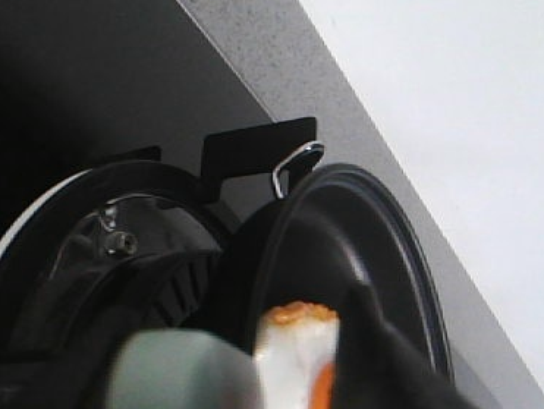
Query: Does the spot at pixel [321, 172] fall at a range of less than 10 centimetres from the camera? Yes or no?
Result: No
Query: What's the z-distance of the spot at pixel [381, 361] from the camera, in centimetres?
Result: 10.4 centimetres
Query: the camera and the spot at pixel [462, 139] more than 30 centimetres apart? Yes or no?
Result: Yes
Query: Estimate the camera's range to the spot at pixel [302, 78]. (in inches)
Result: 17.1 inches
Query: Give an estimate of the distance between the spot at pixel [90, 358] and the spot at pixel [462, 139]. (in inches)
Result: 19.0 inches
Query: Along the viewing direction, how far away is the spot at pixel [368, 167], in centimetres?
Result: 52.0 centimetres
